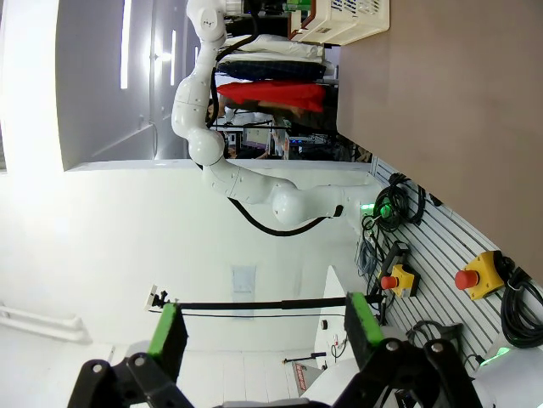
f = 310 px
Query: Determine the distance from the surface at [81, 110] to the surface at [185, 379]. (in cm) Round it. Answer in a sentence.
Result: In the real scene, the surface at [81, 110] and the surface at [185, 379] are separated by 232 centimeters, point to point.
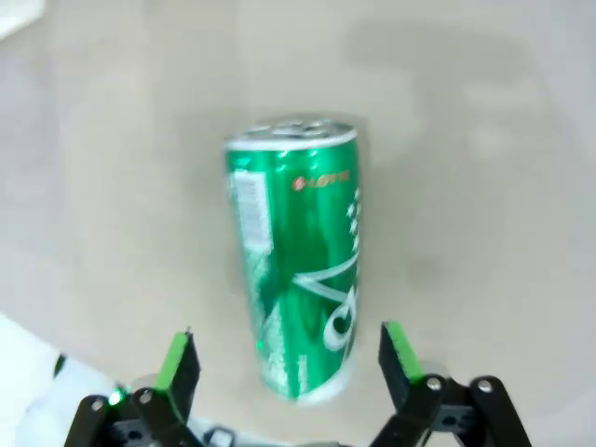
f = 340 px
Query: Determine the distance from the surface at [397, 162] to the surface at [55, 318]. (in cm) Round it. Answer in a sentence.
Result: In the real scene, the surface at [397, 162] and the surface at [55, 318] are separated by 36 centimeters, point to point.
